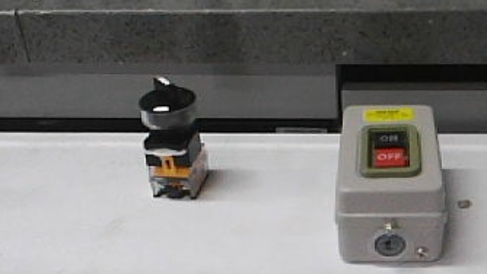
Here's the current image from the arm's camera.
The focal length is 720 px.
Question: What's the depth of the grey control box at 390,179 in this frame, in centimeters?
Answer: about 37.6 centimeters

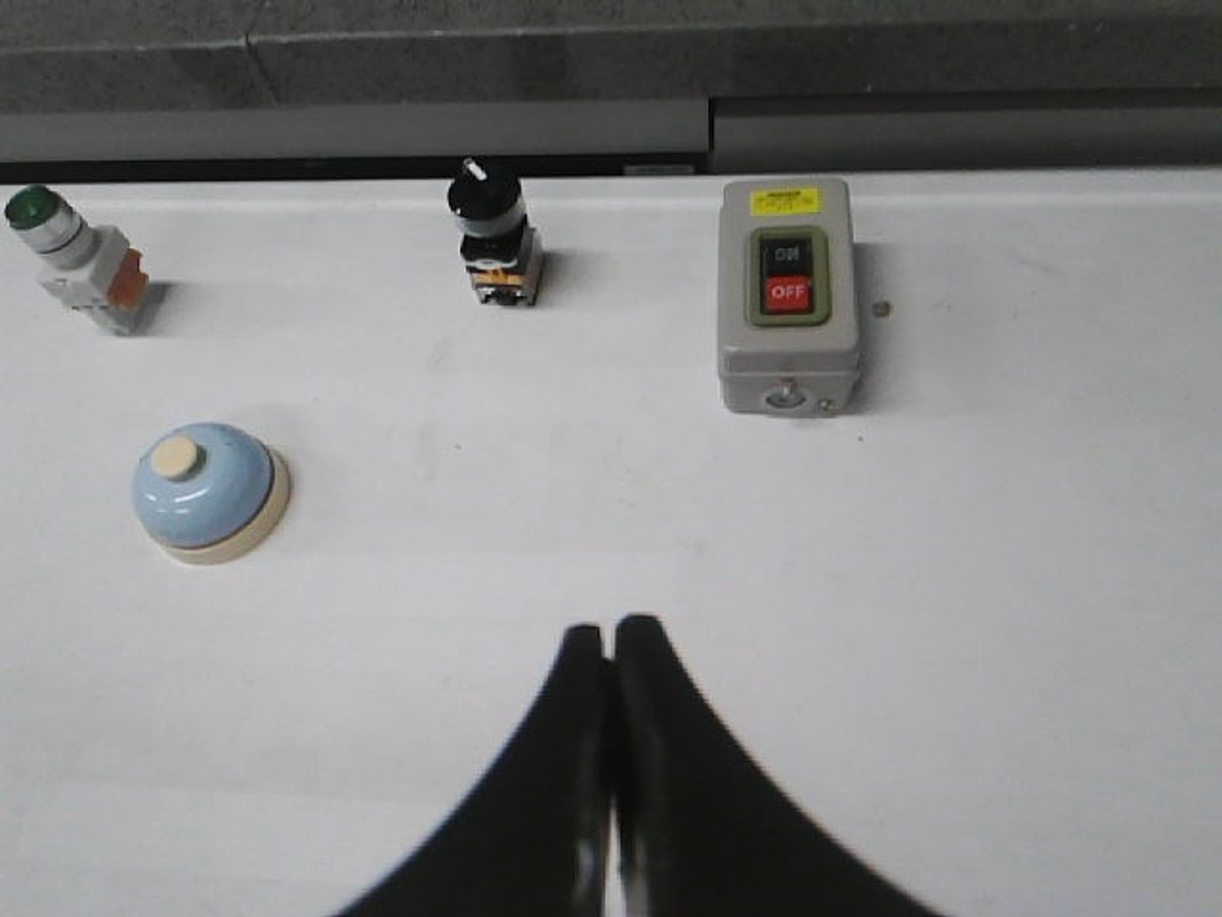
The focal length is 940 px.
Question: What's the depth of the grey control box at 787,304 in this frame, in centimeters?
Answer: about 38.9 centimeters

